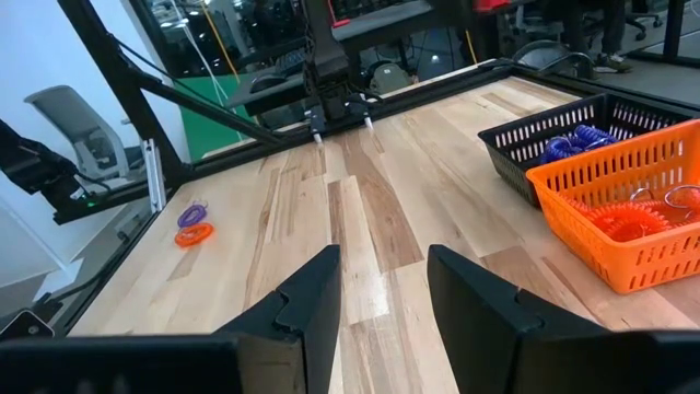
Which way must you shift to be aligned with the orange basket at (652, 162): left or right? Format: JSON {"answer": "right"}
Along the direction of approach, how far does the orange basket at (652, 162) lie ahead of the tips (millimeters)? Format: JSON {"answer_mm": 200}
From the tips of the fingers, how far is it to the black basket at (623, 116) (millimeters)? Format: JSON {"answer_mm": 397}
